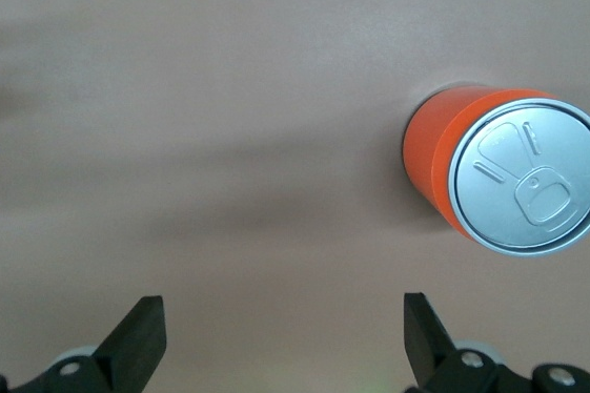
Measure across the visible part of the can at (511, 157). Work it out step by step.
Physical span: about 16.3 cm
Endpoints: (471, 237), (544, 93)
Apparent span = sqrt((544 - 471)^2 + (237 - 93)^2) = 161 px
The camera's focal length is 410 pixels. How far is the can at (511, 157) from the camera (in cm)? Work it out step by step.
Distance from the camera = focal length * physical span / apparent span = 410 * 16.3 / 161 = 41.5 cm
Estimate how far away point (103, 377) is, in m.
0.11
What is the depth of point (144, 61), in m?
0.59
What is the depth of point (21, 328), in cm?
68.0
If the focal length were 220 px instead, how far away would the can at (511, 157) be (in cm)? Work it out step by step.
Distance from the camera = focal length * physical span / apparent span = 220 * 16.3 / 161 = 22.3 cm
